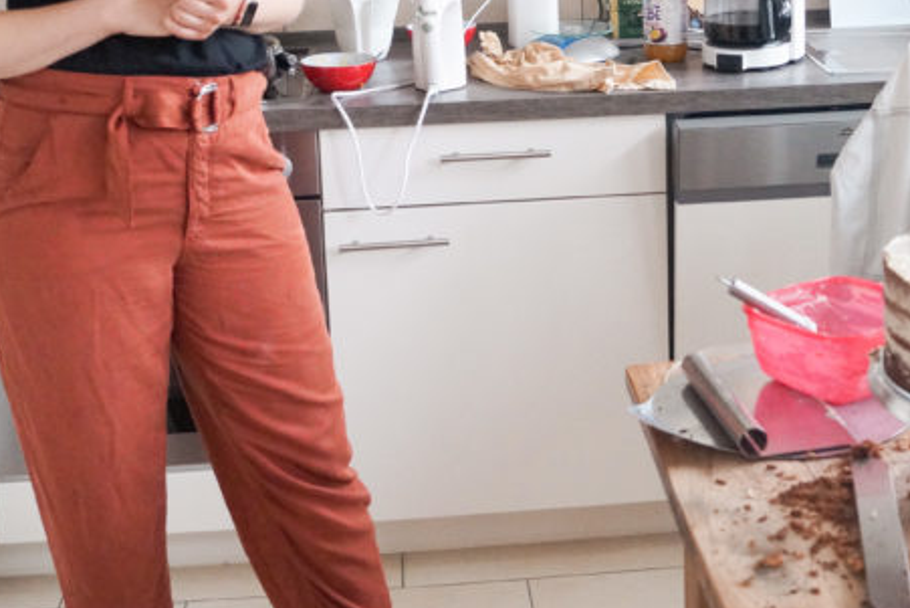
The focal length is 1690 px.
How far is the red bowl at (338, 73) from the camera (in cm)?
274.6
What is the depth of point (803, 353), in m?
1.613
